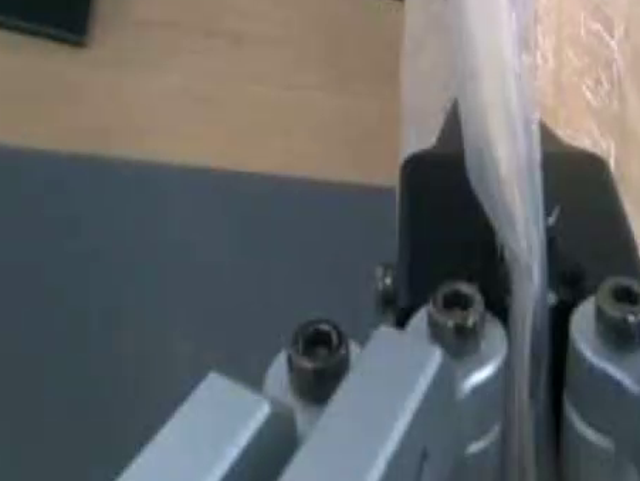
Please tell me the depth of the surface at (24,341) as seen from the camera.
approx. 452 mm

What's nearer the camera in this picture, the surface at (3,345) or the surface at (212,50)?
the surface at (3,345)

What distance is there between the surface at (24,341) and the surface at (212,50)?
approx. 269 mm

